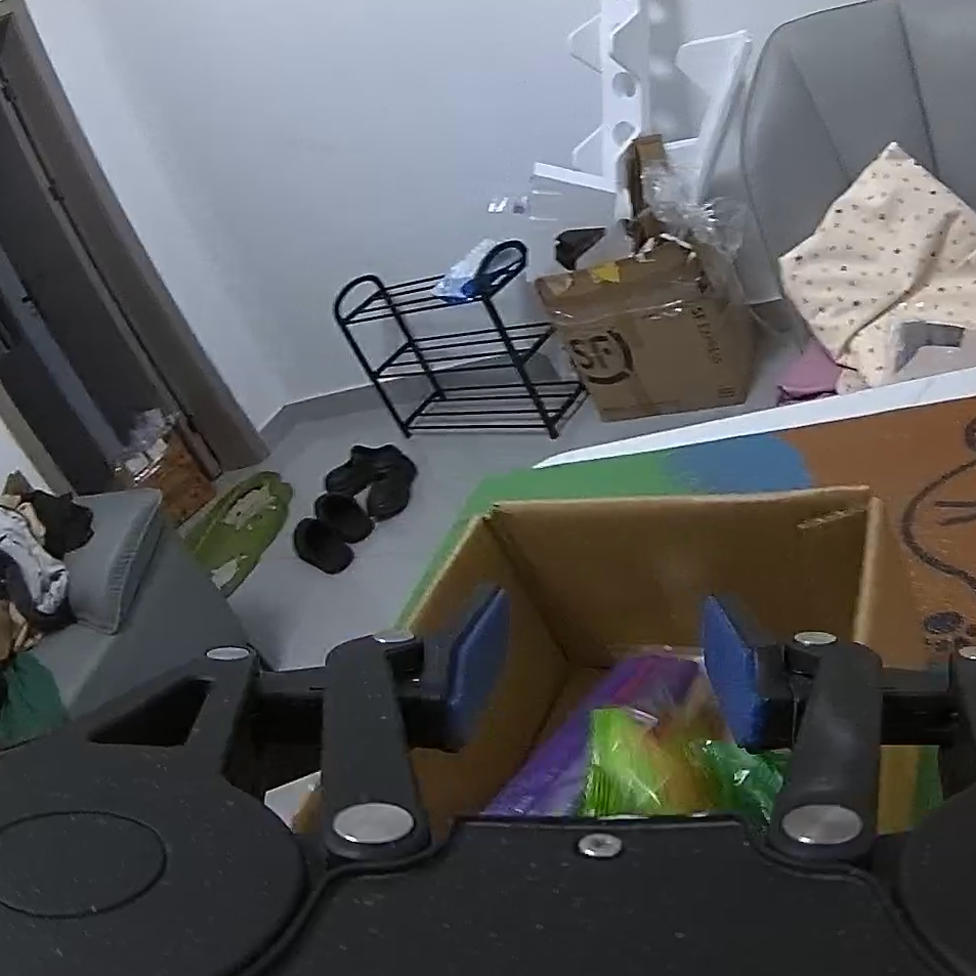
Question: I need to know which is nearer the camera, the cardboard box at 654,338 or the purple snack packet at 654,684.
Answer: purple snack packet

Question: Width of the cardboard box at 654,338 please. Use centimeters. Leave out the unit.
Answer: 44.4

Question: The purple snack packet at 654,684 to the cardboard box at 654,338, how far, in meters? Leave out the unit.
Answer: 1.532

